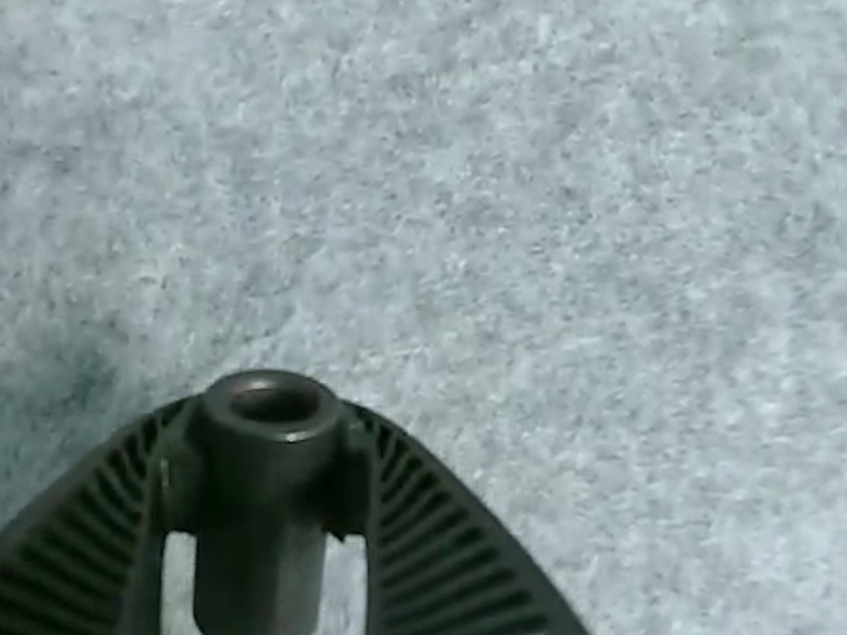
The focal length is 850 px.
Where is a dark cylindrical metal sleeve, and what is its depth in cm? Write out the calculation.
Pixel: (266, 431)
Edge pixels: (201, 508), (322, 517)
Apparent span = √((322 - 201)² + (517 - 508)²) = 121 px
Real span ≈ 1.6 cm
Distance = focal length · real span / apparent span = 850 · 1.6 / 121 = 11.2 cm
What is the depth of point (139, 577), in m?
0.090
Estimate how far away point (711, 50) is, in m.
0.198
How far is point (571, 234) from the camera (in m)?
0.180
